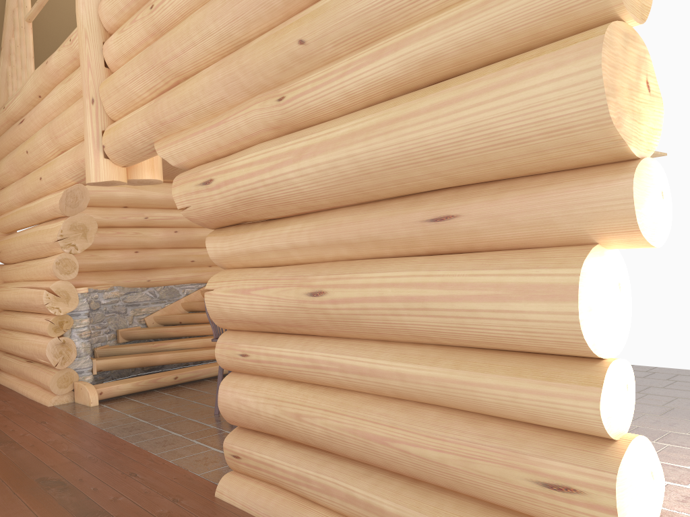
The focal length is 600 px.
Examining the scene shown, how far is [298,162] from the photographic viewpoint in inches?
136

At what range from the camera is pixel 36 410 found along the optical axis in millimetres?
7519

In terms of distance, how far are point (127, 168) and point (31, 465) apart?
3.00m

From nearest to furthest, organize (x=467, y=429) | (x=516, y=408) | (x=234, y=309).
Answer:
1. (x=516, y=408)
2. (x=467, y=429)
3. (x=234, y=309)

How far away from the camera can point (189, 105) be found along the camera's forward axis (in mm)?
4600

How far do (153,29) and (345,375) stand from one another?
145 inches

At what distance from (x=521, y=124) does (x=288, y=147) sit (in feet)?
5.28

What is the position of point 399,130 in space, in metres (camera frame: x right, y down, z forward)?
(0.26, -0.61, 2.85)

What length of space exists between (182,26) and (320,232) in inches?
88.1

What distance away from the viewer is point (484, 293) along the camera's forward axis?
255 cm

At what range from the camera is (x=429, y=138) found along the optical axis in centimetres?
271

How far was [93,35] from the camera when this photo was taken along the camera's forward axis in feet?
19.9

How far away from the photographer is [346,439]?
3.25 meters

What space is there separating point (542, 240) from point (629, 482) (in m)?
0.98

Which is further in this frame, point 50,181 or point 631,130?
point 50,181

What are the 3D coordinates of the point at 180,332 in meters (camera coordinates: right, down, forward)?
(-2.66, 1.20, 9.66)

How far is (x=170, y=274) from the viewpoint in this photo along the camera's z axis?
1016 centimetres

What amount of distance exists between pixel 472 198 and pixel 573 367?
87cm

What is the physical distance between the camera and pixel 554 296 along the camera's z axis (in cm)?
231

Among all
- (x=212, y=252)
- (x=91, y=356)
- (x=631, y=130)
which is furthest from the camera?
(x=91, y=356)

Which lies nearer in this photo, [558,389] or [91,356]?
[558,389]

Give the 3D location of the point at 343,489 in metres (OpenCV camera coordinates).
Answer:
(-0.01, 1.30, 3.35)

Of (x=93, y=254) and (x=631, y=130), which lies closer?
(x=631, y=130)
